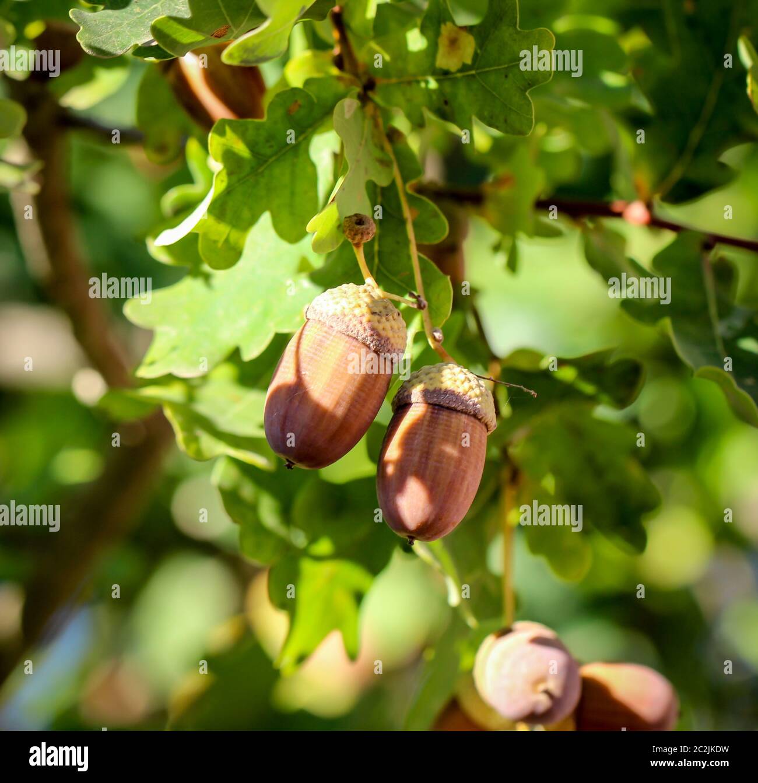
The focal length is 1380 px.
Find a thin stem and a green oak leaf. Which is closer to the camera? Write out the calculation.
Thin stem: pixel (414, 250), depth ≈ 23.2 cm
Green oak leaf: pixel (223, 296), depth ≈ 26.7 cm
Depths: 23.2 < 26.7
Closer: thin stem
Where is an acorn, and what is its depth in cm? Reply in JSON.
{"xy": [333, 375], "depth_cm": 21.6}
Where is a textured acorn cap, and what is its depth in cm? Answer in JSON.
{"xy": [449, 392], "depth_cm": 22.2}
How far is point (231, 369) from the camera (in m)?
0.282
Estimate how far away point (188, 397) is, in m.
0.278
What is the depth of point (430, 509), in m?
0.216
